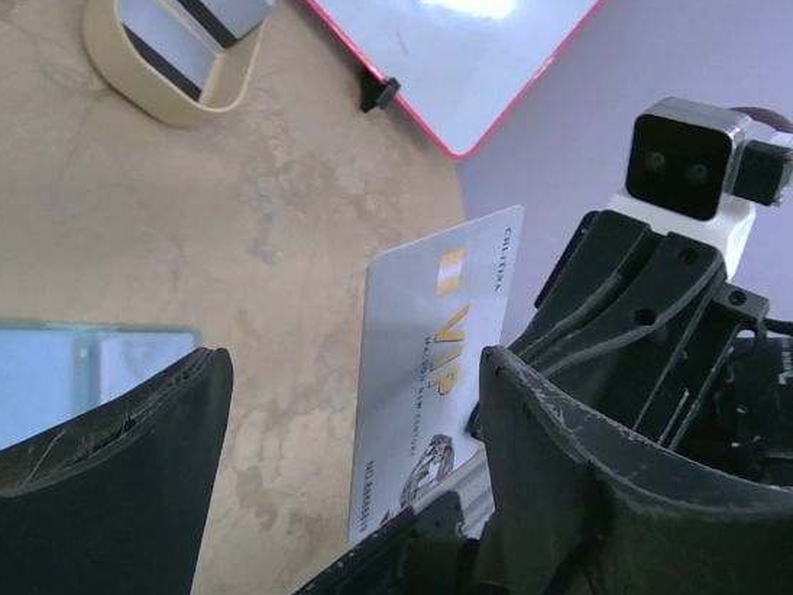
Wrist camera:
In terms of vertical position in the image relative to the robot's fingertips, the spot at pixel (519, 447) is further down.
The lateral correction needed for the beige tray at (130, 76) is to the left.
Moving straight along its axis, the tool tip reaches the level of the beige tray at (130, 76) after 25cm.
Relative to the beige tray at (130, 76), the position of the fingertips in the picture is lower.
